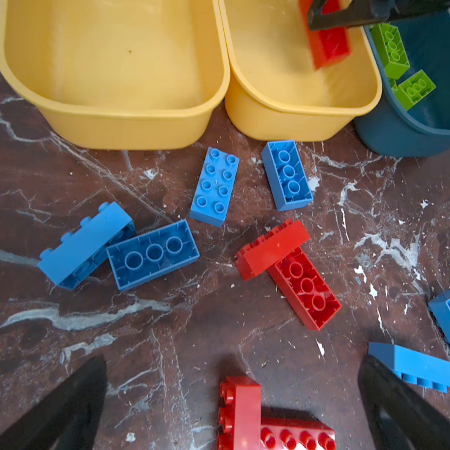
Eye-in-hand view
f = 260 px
(1) is the on-edge blue lego located at [67, 264] on the right of the claw? Return a boolean.
Solution: false
(2) If the gripper travels 5 cm the way it's pointing, do its fingertips pass the point level with the on-edge blue lego located at [67, 264]? Return a boolean.
Solution: false
